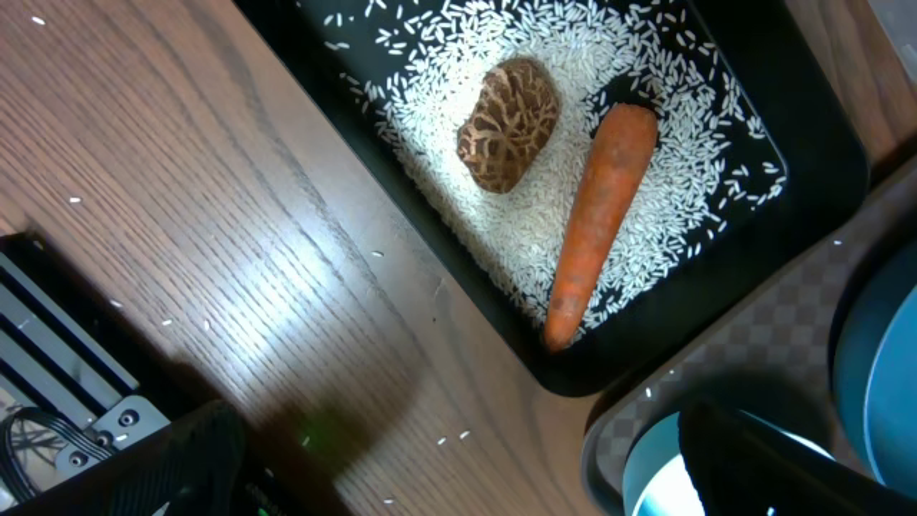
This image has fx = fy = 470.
(1) How do I reposition the tool tip sideways and up or down so it's aimed at the carrot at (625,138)?
Solution: 7.6 cm to the right, then 2.8 cm up
(2) Depth reading at the black tray at (622,350)?
Solution: 25.0 cm
(3) How far in front of the tool tip does the carrot sit along the tool axis, ignoring sideways offset?
Solution: 14.8 cm
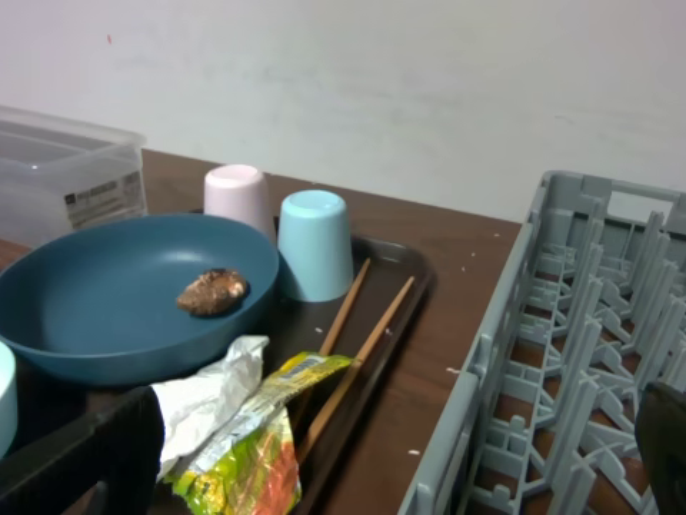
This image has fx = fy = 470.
(4) Depth reading at the bowl at (80,308)?
Solution: 37.7 cm
(5) How far in front of the tool tip does the white tissue sit along the tool axis, ignoring sideways offset?
Solution: 13.5 cm
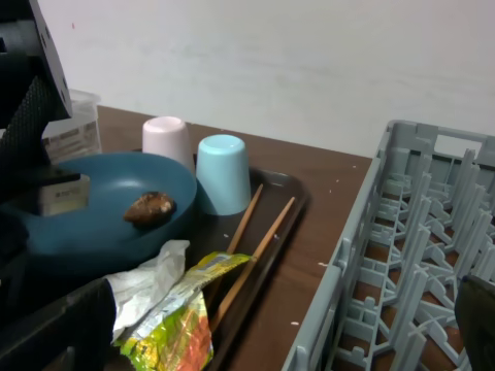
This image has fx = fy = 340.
(6) Depth reading at the white tissue?
Solution: 26.6 cm
